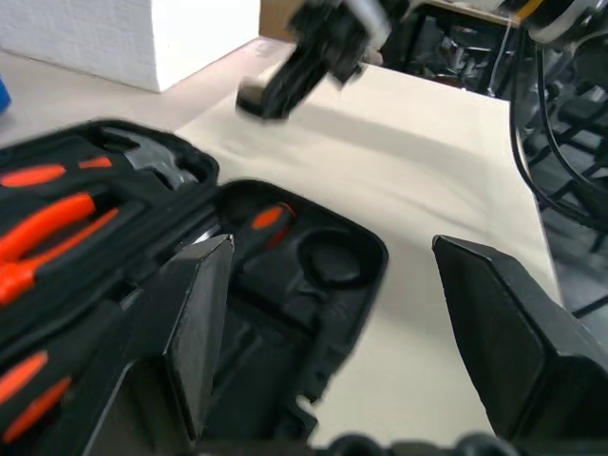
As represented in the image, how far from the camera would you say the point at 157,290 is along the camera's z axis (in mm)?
70

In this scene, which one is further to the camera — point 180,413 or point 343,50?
point 343,50

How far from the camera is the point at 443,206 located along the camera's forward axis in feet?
1.165

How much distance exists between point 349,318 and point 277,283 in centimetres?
4.7

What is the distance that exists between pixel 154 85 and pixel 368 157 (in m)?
0.266

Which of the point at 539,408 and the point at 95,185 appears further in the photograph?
the point at 95,185

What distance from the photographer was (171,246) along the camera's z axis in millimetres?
237

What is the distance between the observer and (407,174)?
15.29 inches

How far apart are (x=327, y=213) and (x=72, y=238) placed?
169mm

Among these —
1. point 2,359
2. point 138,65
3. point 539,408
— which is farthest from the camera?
point 138,65

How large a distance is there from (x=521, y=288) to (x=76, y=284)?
7.94 inches

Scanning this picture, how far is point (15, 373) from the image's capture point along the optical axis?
0.520ft

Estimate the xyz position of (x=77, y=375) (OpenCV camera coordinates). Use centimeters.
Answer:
(-10.2, 6.6, 16.6)

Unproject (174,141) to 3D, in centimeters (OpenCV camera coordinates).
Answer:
(-11.1, -7.6, 32.1)

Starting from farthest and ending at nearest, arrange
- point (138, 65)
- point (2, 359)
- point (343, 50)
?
point (138, 65) → point (343, 50) → point (2, 359)

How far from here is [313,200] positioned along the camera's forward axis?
32.0 centimetres

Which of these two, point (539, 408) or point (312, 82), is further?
point (312, 82)

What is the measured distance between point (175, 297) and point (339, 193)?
11.02 inches

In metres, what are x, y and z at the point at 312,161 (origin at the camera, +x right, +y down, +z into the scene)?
(0.008, -0.067, 0.370)

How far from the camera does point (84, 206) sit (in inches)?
9.65

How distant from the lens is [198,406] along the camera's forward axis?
0.232ft

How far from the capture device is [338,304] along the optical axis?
22.0cm
